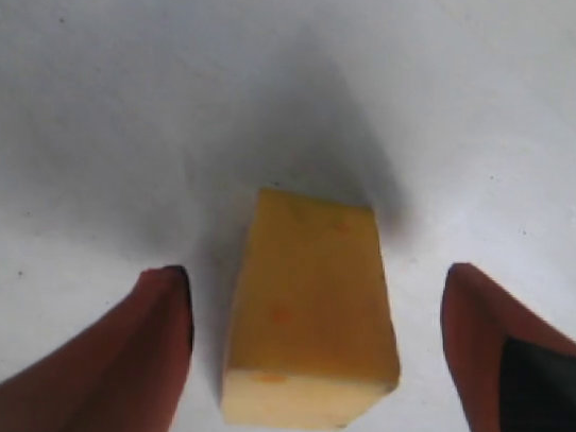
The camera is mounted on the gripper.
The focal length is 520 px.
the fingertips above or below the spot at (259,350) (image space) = above
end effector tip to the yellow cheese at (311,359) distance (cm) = 2.1
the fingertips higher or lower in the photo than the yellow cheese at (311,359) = higher
